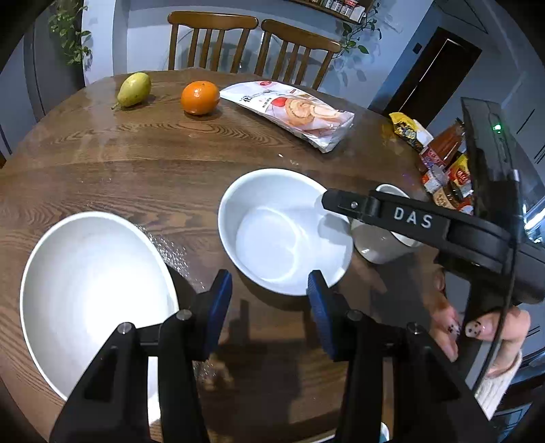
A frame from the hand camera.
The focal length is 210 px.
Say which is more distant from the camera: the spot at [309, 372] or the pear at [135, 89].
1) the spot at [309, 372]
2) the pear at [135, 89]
2
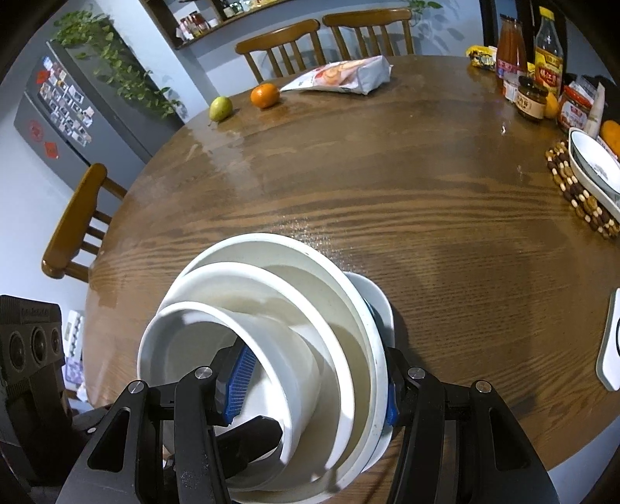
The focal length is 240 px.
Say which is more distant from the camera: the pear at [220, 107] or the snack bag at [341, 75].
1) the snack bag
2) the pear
2
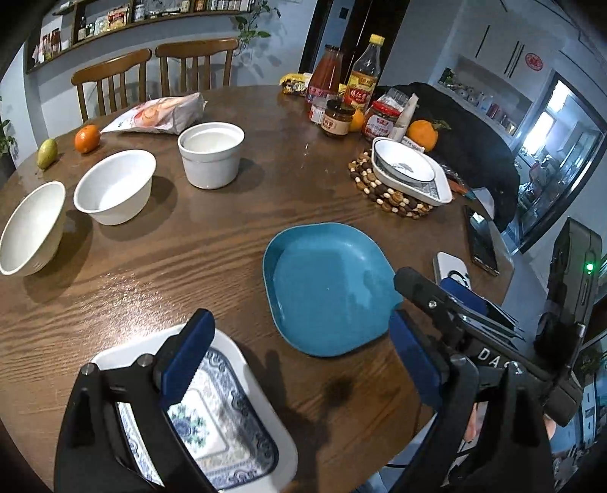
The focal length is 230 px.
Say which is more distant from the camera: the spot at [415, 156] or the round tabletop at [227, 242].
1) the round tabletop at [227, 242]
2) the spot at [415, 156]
2
